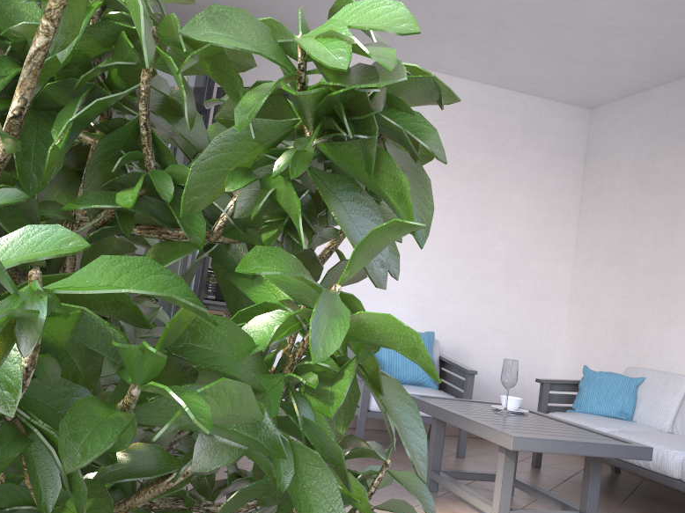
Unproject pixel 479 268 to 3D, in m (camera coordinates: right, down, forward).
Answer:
(1.12, 0.10, 6.37)

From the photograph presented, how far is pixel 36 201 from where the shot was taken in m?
0.34

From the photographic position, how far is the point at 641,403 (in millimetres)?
5095

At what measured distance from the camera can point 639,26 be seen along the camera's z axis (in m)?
4.80

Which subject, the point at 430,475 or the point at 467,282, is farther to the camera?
the point at 467,282

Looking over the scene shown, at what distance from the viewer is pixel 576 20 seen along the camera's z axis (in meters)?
4.86

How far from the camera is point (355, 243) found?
0.32 metres

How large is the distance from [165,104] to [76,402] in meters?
0.19

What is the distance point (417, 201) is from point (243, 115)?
0.08 meters

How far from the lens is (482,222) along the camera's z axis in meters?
6.39

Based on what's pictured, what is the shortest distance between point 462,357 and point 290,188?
6132 millimetres

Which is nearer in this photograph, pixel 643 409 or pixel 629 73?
pixel 643 409

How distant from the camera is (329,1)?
16.9 feet

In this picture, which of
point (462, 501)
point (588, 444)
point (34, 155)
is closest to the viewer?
point (34, 155)

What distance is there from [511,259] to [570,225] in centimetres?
64

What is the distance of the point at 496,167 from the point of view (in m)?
6.43

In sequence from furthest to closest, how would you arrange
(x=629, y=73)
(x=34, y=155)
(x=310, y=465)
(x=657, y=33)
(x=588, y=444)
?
(x=629, y=73) > (x=657, y=33) > (x=588, y=444) > (x=34, y=155) > (x=310, y=465)

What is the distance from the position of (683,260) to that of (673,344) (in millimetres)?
584

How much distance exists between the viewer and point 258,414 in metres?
0.25

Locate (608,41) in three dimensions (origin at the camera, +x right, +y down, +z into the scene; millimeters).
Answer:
(1786, -1441, 5122)

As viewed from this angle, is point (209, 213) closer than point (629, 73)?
Yes

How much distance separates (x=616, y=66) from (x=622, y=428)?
8.48 feet

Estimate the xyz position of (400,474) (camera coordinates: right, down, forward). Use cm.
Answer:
(3, 12, 42)
